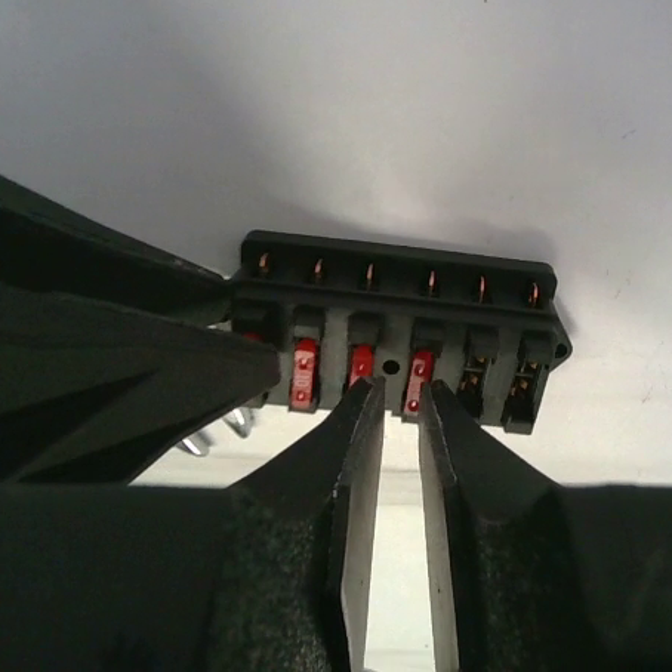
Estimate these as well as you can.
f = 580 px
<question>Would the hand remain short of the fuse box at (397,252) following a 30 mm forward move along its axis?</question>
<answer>yes</answer>
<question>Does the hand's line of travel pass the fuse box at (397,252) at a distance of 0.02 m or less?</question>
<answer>yes</answer>
